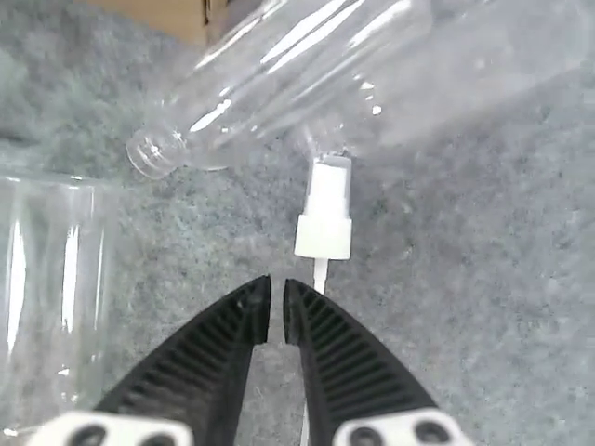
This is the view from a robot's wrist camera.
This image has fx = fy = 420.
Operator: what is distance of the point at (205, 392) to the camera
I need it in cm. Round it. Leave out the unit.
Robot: 9
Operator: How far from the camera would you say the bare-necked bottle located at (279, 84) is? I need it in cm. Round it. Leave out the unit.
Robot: 18
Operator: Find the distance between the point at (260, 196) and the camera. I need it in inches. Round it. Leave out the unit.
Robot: 7
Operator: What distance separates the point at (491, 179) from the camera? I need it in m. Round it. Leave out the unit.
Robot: 0.20
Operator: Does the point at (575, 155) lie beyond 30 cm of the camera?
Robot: Nope.
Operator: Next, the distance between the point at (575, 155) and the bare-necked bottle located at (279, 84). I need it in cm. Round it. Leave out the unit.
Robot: 15
